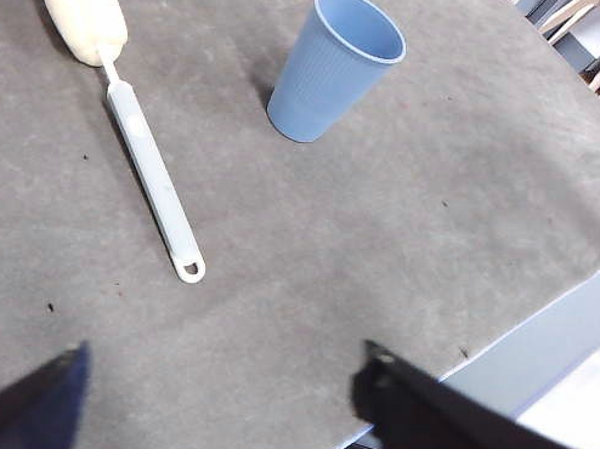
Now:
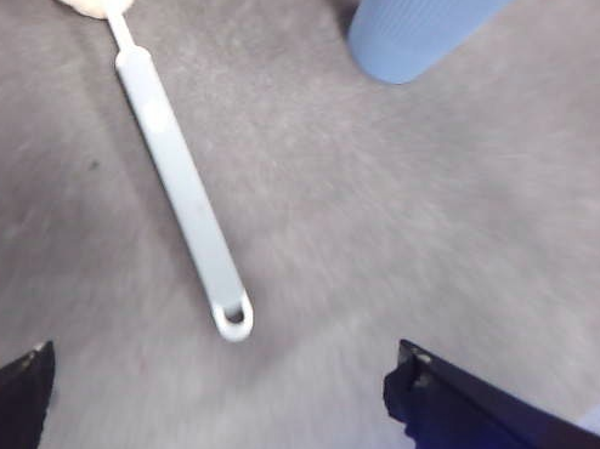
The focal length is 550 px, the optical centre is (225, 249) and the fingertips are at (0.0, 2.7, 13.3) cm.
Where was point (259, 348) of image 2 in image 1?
[208, 293]
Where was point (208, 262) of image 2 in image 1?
[172, 228]
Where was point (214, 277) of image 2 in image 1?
[176, 239]
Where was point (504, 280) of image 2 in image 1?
[380, 274]
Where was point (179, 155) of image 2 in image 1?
[152, 154]
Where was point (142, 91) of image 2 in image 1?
[126, 109]
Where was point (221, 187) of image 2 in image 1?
[180, 186]
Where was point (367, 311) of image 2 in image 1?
[285, 280]
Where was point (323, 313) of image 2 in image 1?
[254, 277]
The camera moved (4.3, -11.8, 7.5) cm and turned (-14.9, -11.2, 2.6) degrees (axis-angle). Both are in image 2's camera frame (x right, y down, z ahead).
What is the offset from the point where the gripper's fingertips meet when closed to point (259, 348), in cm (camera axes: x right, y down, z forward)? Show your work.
Same point in image 1: (208, 293)
Lens distortion: small
With the camera's turn undone = (208, 293) rotated by (14.9, 11.2, -2.6) degrees = (316, 146)
Parallax in y = 146 - 348 = -202 px
Pixels from centre = 146 - 249 = -103 px
Depth = (focal length * move down - pixels from centre * move ahead) / parallax = (550 * (-11.8) - (-103) * 7.5) / (-202) = (-6490 - (-772.5)) / (-202) = -5717.5 / (-202) = 28.3 cm
Right of the camera = (x - centre x) * depth / focal length = (259 - 225) * 28.3 / 550 = 1.7 cm
Down from the camera = (y - centre y) * depth / focal length = (348 - 249) * 28.3 / 550 = 5.1 cm
Offset = (right, down, depth) - fingertips = (1.7, 5.1, 28.3) - (0.0, 2.7, 13.3) = (1.7, 2.4, 15.0) cm
If I closed now, would that point be between the fingertips? no
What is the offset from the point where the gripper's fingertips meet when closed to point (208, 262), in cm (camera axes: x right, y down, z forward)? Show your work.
Same point in image 1: (172, 228)
Lens distortion: small
With the camera's turn undone = (172, 228) rotated by (14.9, 11.2, -2.6) degrees = (276, 80)
Parallax in y = 80 - 262 = -182 px
Pixels from centre = 80 - 249 = -169 px
Depth = (focal length * move down - pixels from centre * move ahead) / parallax = (550 * (-11.8) - (-169) * 7.5) / (-182) = (-6490 - (-1267.5)) / (-182) = -5222.5 / (-182) = 28.7 cm
Right of the camera = (x - centre x) * depth / focal length = (208 - 225) * 28.7 / 550 = -0.9 cm
Down from the camera = (y - centre y) * depth / focal length = (262 - 249) * 28.7 / 550 = 0.7 cm
Offset = (right, down, depth) - fingertips = (-0.9, 0.7, 28.7) - (0.0, 2.7, 13.3) = (-0.9, -2.0, 15.4) cm
If I closed now, would that point be between the fingertips? no
